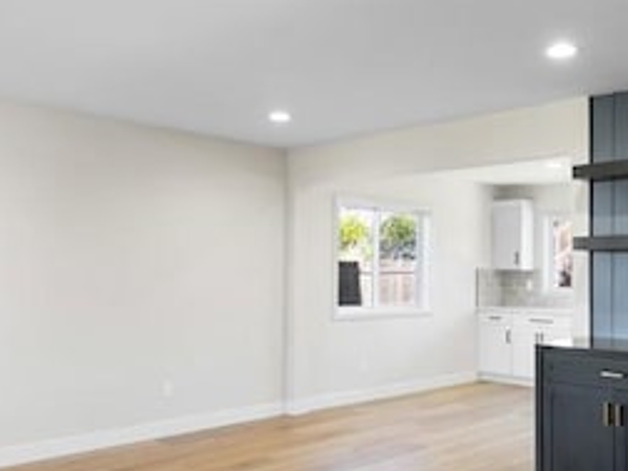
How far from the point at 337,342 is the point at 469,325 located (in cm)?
219

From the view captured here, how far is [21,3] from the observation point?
10.9 ft

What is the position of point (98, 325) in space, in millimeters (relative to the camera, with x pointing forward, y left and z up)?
(5409, 1573, -678)

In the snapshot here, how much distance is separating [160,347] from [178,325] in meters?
0.23

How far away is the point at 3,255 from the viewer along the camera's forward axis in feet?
16.4

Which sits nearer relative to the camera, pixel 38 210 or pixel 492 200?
pixel 38 210

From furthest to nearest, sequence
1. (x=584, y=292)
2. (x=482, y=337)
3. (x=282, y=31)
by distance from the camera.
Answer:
(x=482, y=337) > (x=584, y=292) > (x=282, y=31)

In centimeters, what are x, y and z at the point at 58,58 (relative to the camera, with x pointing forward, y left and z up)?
(409, 137, 95)

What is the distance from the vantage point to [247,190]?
6.40 metres

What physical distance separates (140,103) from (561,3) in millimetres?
3026

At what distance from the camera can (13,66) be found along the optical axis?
4270 millimetres

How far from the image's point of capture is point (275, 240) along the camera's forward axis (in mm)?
6606

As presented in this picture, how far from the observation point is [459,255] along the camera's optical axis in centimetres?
832

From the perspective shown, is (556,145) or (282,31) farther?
(556,145)

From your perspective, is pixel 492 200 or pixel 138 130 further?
pixel 492 200

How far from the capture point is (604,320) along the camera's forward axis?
4.40 metres

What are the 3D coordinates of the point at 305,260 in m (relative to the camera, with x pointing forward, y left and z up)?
(6.68, 0.06, -0.25)

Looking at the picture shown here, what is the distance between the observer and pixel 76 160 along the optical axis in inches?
211

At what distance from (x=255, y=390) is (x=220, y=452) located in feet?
4.07

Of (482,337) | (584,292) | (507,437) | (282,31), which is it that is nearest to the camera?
(282,31)

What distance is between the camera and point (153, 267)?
5749 millimetres

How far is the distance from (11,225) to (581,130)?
151 inches

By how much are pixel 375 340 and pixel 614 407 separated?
382cm
